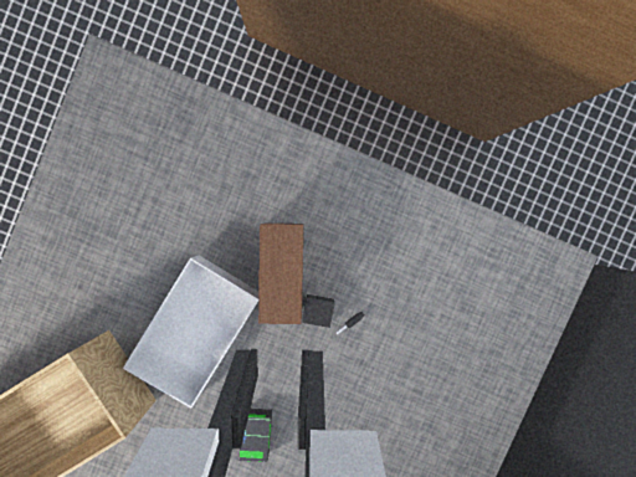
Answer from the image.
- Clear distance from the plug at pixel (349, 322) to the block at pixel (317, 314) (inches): 0.6
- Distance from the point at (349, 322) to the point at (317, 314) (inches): 2.0
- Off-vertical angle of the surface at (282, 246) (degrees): 90
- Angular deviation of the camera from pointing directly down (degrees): 4
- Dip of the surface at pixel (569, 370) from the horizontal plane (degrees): 90
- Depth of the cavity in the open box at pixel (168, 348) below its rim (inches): 1.5
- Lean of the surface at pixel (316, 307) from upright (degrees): 89
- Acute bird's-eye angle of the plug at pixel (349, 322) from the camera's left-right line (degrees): 37
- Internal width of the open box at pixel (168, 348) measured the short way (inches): 4.0
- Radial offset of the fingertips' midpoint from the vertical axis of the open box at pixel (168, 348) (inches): 7.2
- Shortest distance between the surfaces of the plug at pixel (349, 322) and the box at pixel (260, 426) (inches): 5.8
